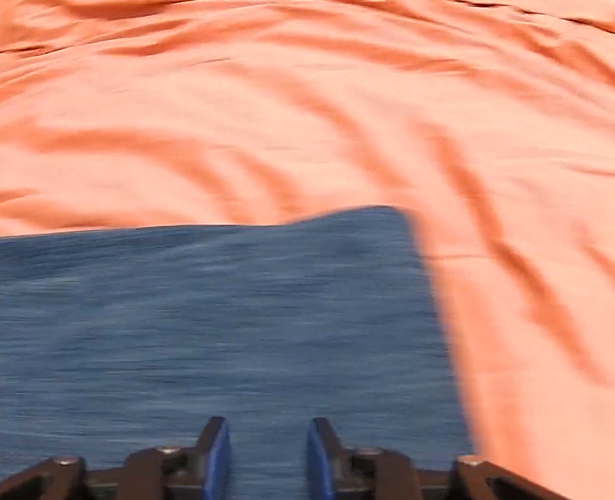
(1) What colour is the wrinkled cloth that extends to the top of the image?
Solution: Light orange
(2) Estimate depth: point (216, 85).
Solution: 0.431 m
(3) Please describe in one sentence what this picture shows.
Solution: A piece of dark blue fabric lies on a wrinkled orange cloth, with the two jaws of a gripper visible at the bottom edge.
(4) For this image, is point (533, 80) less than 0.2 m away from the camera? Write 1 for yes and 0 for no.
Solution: 0
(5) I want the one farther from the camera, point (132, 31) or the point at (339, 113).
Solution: Point (132, 31)
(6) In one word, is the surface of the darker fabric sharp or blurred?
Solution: Blurred
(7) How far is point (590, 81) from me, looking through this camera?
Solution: 0.418 m
